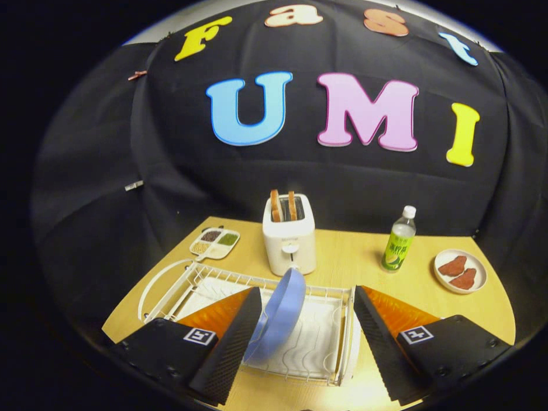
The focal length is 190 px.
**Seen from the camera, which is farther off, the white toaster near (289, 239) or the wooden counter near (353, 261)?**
The wooden counter.

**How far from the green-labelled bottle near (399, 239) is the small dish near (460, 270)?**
27.7 cm.

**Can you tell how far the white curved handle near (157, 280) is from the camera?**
46.3 cm.

